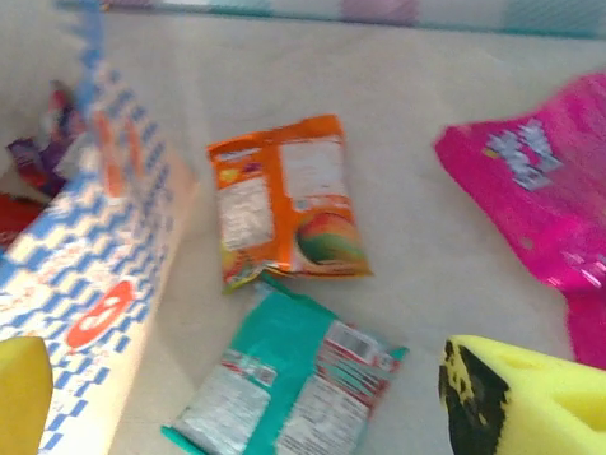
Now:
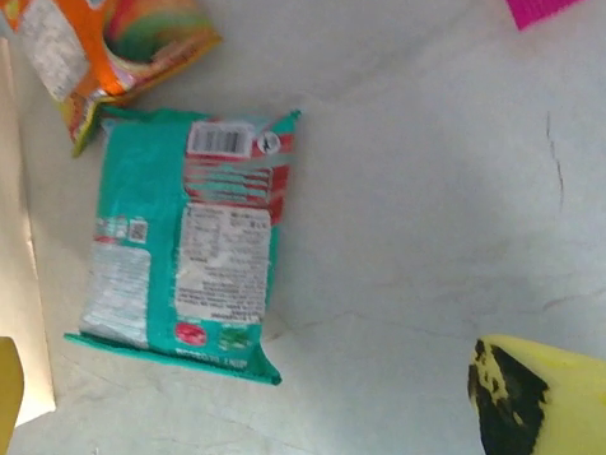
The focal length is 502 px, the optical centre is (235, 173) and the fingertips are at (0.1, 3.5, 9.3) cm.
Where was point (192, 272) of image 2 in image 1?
[300, 426]
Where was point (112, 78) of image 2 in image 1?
[286, 259]
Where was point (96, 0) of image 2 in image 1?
[301, 207]
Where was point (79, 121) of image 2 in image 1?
[238, 272]
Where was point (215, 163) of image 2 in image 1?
[345, 357]
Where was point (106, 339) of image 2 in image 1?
[197, 446]
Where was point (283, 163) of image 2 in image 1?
[387, 379]
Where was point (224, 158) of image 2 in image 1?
[352, 357]
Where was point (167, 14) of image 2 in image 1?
[343, 240]
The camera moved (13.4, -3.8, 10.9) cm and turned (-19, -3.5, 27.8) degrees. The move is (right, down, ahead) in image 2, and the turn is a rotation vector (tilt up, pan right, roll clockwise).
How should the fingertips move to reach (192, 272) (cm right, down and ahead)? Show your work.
Match in image 1: (300, 426)
Lens distortion: small
With the camera's turn undone = (300, 426) rotated by (19, 3.5, -27.8) degrees = (388, 189)
Parallax in x = 388 − 192 = 196 px
Pixels from centre = 388 − 235 = 153 px
Depth = (focal length × move right − pixels from centre × move ahead) / parallax = (502 × 13.4 − 153 × 10.9) / 196 = (6726.8 − 1667.7) / 196 = 5059.1 / 196 = 25.8 cm
Right of the camera = (x − centre x) × depth / focal length = (192 − 235) × 25.8 / 502 = -2.2 cm
Down from the camera = (y − centre y) × depth / focal length = (272 − 173) × 25.8 / 502 = 5.1 cm
From the fingertips = (right, down, depth) − fingertips = (-2.2, 5.1, 25.8) − (0.1, 3.5, 9.3) = (-2.3, 1.6, 16.5) cm
Would the fingertips close on that exact spot? no
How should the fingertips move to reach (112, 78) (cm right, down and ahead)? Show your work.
Match in image 1: (286, 259)
Lens distortion: small
With the camera's turn undone = (286, 259) rotated by (19, 3.5, -27.8) degrees = (311, 55)
Parallax in x = 311 − 112 = 199 px
Pixels from centre = 311 − 235 = 76 px
Depth = (focal length × move right − pixels from centre × move ahead) / parallax = (502 × 13.4 − 76 × 10.9) / 199 = (6726.8 − 828.4) / 199 = 5898.4 / 199 = 29.6 cm
Right of the camera = (x − centre x) × depth / focal length = (112 − 235) × 29.6 / 502 = -7.3 cm
Down from the camera = (y − centre y) × depth / focal length = (78 − 173) × 29.6 / 502 = -5.6 cm
From the fingertips = (right, down, depth) − fingertips = (-7.3, -5.6, 29.6) − (0.1, 3.5, 9.3) = (-7.4, -9.1, 20.3) cm
Would the fingertips close on that exact spot? no
